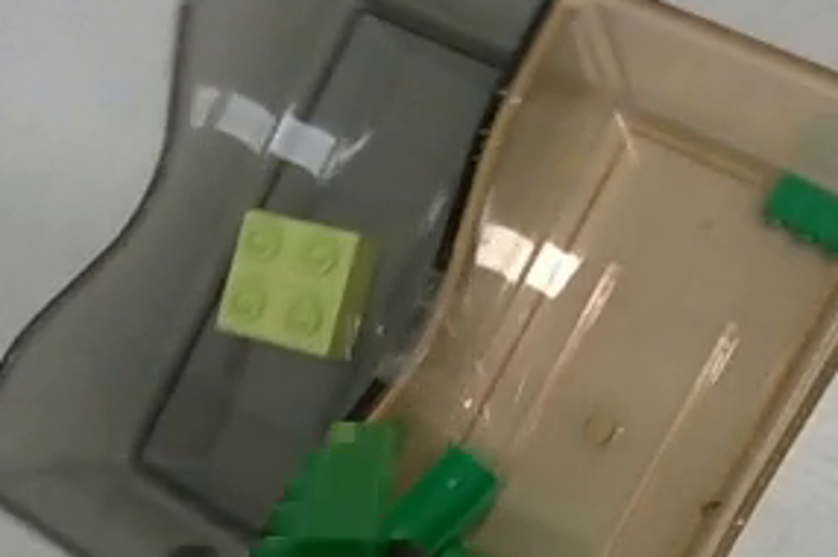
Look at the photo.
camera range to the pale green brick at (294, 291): 11 inches
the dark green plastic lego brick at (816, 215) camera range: 10 inches
